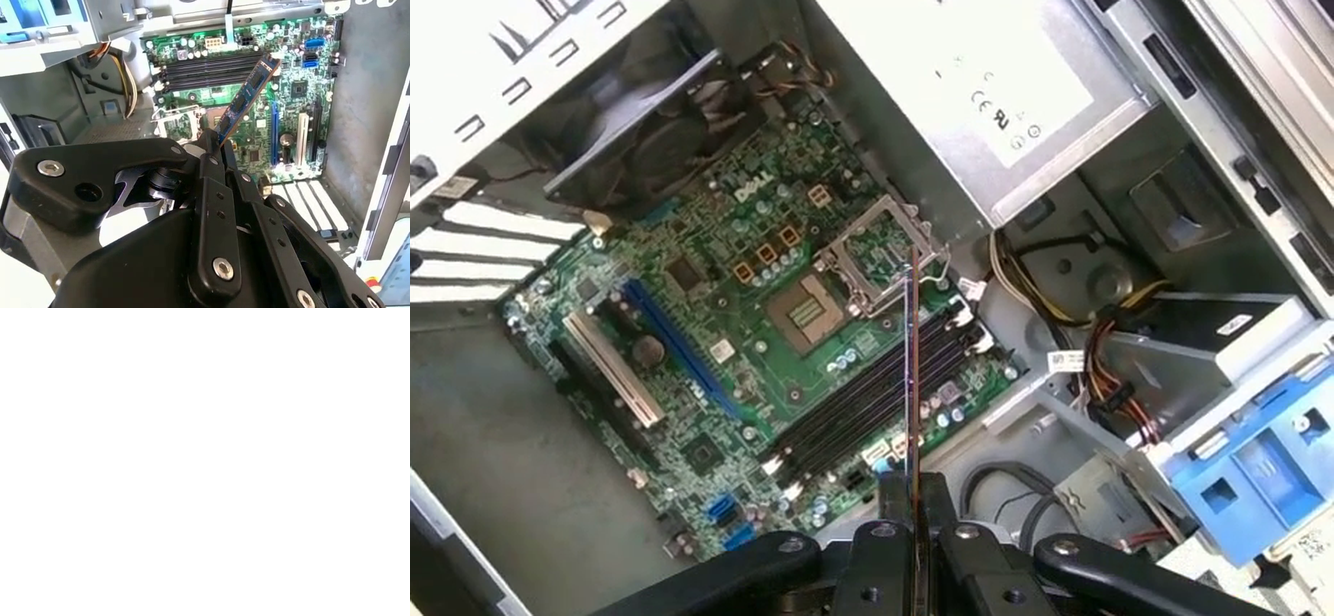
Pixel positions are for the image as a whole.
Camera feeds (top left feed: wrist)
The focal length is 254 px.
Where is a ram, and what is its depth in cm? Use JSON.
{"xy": [246, 96], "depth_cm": 14.7}
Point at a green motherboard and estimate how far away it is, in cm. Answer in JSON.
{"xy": [256, 134], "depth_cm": 38.1}
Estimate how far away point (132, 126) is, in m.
0.32
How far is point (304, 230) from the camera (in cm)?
10.2
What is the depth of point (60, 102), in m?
0.29
